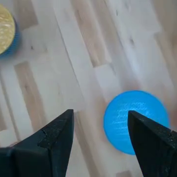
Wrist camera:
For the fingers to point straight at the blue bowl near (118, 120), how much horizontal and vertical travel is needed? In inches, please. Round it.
right: 2 inches, then down: 4 inches
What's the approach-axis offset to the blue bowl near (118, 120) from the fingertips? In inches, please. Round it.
6 inches
